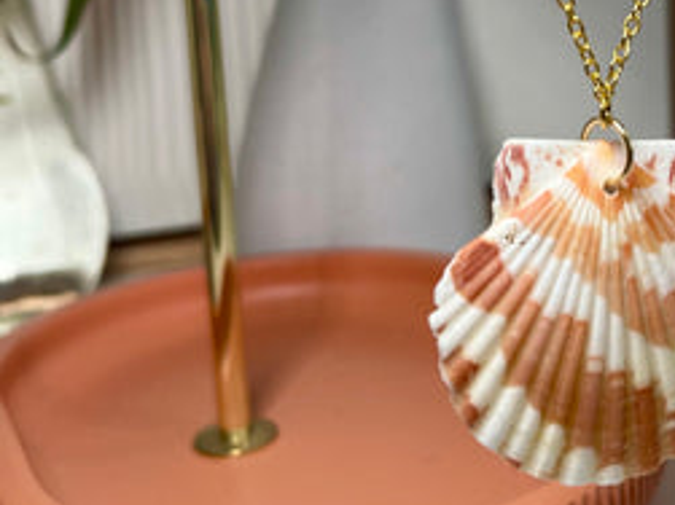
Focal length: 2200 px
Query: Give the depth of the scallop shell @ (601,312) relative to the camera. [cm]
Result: 26.8 centimetres
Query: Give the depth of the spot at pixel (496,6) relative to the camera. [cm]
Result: 45.1 centimetres
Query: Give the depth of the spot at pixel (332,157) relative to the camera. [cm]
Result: 40.4 centimetres
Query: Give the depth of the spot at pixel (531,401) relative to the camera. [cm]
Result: 26.8 centimetres
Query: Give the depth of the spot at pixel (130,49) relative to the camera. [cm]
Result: 42.2 centimetres
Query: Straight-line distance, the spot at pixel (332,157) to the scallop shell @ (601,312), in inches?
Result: 5.7 inches
